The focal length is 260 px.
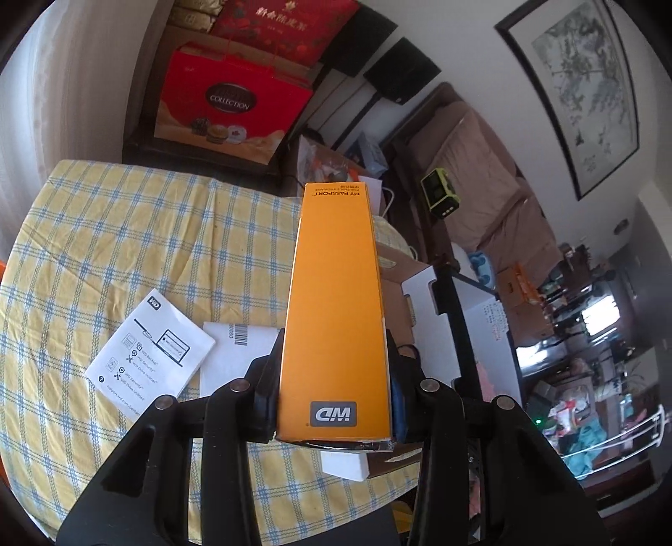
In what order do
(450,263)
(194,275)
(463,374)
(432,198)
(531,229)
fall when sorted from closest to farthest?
(194,275) → (463,374) → (450,263) → (432,198) → (531,229)

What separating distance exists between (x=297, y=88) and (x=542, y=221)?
5.484ft

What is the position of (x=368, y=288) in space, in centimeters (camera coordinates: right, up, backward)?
(1.4, -0.7, -10.4)

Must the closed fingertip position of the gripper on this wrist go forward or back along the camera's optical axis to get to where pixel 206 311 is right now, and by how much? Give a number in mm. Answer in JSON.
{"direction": "forward", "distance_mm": 86}

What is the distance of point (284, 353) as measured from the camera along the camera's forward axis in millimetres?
85

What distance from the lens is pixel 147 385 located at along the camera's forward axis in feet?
0.496

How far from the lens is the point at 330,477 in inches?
7.70

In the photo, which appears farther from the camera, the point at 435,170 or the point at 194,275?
the point at 435,170

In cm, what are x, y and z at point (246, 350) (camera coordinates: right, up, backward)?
(-7.7, -7.1, -21.4)

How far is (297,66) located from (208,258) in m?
0.521

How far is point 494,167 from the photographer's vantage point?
91.8 centimetres

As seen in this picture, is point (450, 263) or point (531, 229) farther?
point (531, 229)

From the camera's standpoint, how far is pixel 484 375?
20.04 inches

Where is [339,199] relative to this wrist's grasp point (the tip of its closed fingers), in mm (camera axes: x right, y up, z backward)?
(4, 77, -19)

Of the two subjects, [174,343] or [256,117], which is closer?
[174,343]

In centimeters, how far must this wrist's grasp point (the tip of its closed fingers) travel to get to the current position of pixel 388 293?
25.6

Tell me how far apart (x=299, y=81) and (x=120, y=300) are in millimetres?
556

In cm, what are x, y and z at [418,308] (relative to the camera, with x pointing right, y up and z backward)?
(12.4, -5.5, -36.6)

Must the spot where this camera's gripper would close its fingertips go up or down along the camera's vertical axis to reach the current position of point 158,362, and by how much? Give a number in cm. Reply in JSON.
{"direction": "down", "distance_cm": 3.9}

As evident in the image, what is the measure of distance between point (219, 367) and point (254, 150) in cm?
55.1

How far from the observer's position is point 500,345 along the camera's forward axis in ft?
1.843

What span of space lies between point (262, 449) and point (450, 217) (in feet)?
3.303

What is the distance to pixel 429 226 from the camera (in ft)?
2.163

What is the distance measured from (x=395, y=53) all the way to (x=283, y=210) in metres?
0.740

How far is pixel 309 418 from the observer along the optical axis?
2.80 inches

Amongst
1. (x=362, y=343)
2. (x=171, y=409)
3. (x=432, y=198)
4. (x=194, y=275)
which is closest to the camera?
(x=171, y=409)

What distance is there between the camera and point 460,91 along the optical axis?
32.83 inches
